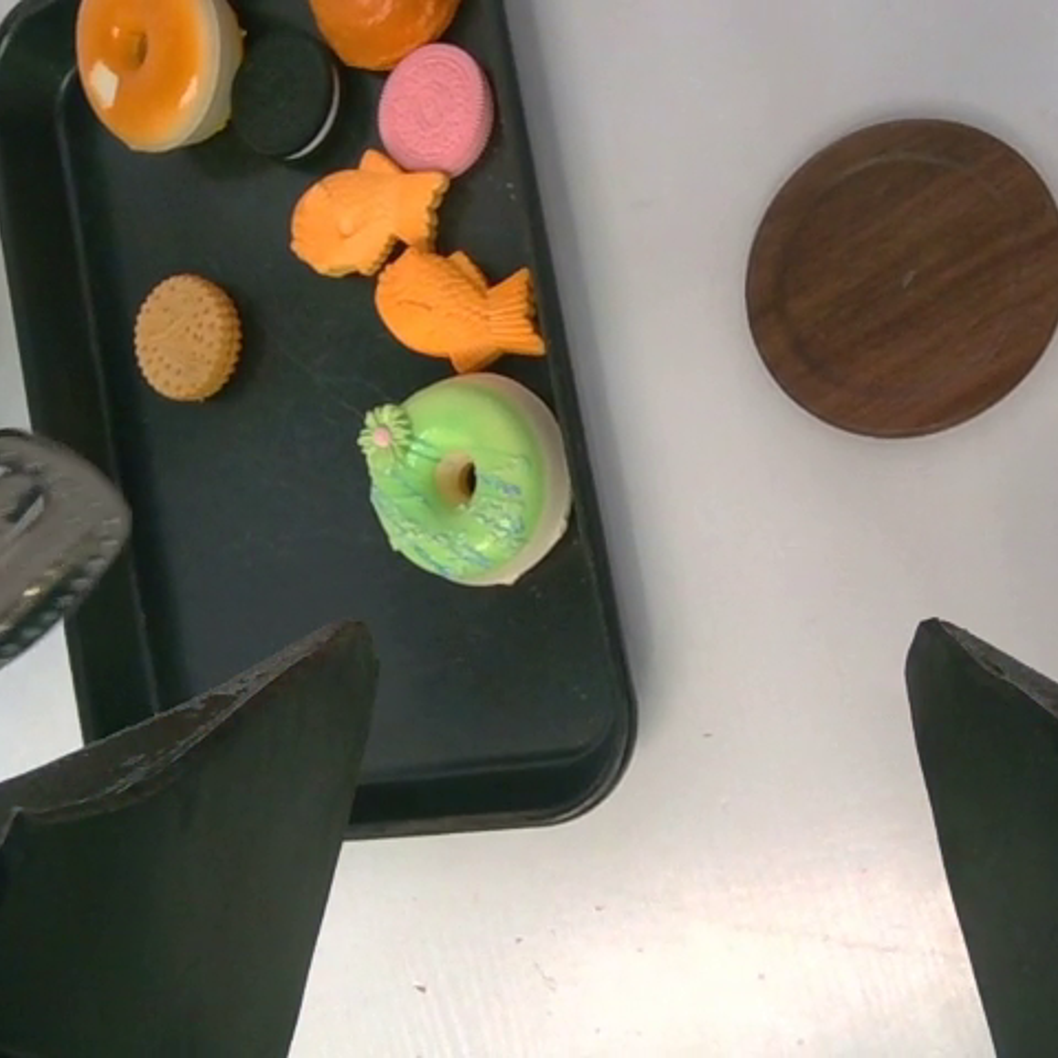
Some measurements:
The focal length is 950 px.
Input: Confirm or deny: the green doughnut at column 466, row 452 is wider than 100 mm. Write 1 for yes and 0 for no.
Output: 0
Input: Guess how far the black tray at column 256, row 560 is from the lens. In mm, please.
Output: 369 mm.
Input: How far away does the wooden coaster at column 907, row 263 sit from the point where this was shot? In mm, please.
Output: 266 mm.
